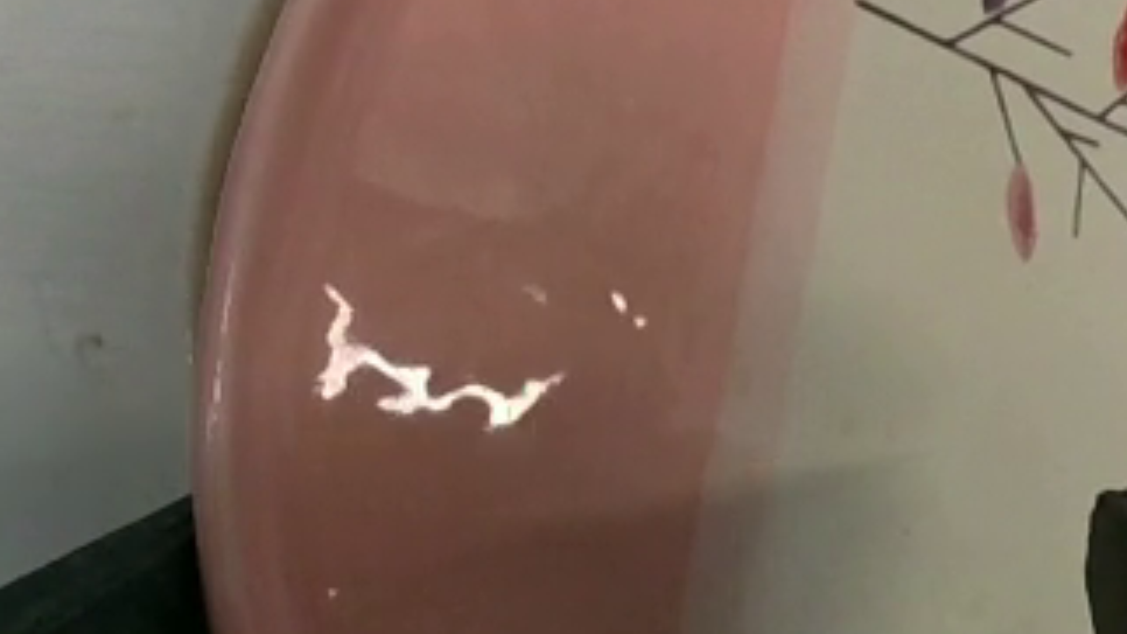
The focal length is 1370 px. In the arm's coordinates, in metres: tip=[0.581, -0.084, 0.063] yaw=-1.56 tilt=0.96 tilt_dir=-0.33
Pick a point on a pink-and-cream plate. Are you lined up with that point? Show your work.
Pink-and-cream plate: at (824, 390)
Where the gripper would land if lowered vertically: (635, 509)
Error right in the image ~ 0.027 m
Error up in the image ~ 0.014 m
Image right, in the arm's axes = (cos(yaw), sin(yaw)) = (cos(-1.56), sin(-1.56)) = (0.011, -1.000)
Image up, in the arm's axes = (-sin(yaw), cos(yaw)) = (1.000, 0.011)
Move = error right * image right + error up * image up = 0.027 * (0.011, -1.000) + 0.014 * (1.000, 0.011) = (0.014, -0.027) m
Goal = tip + move = (0.581, -0.084) + (0.014, -0.027) = (0.595, -0.111) m
Distance to move = sqrt(0.014**2 + (-0.027)**2) = 0.030 m
Lined up (within 0.02 m)? 0.030 >= 0.02, so no
